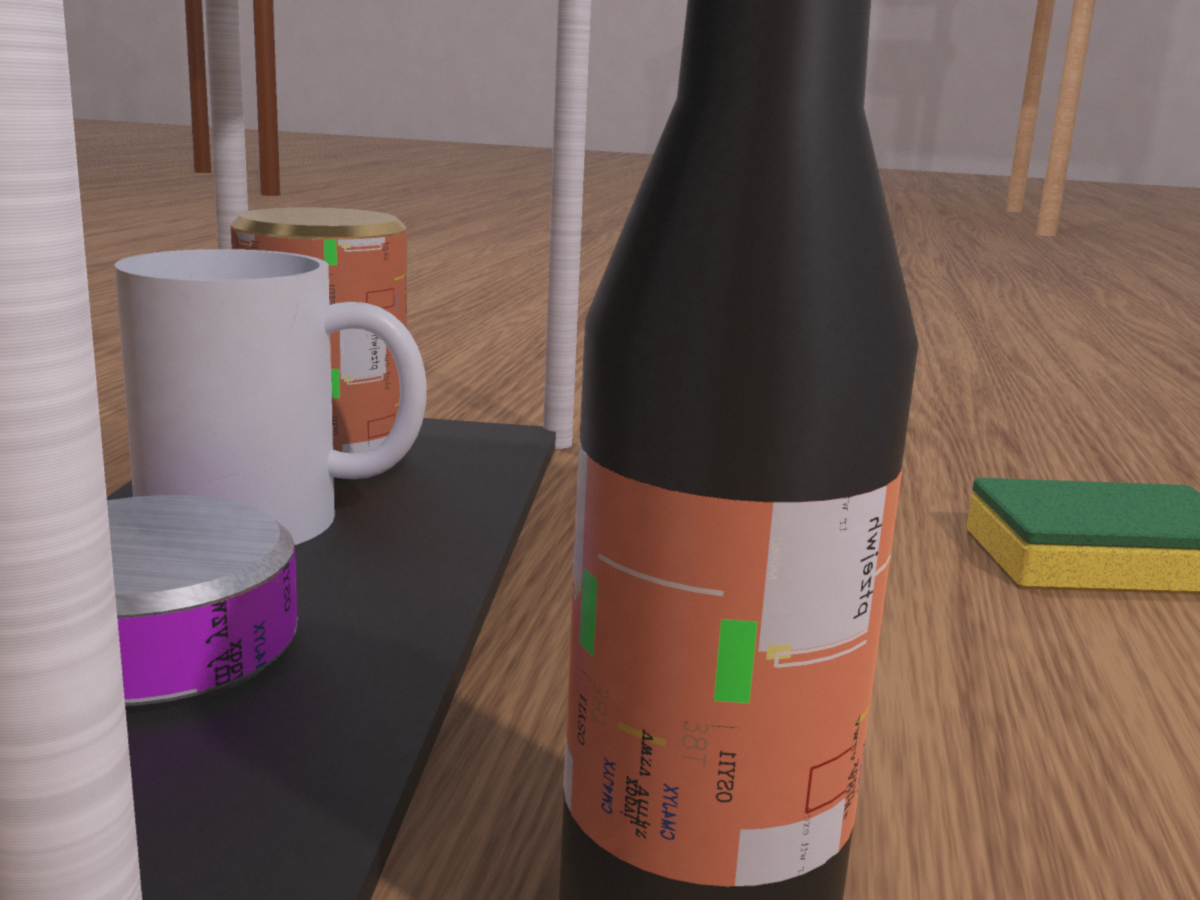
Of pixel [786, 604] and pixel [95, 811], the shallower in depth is pixel [95, 811].
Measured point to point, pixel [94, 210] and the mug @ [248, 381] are 117.5 cm apart.
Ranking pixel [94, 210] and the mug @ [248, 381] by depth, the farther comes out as pixel [94, 210].
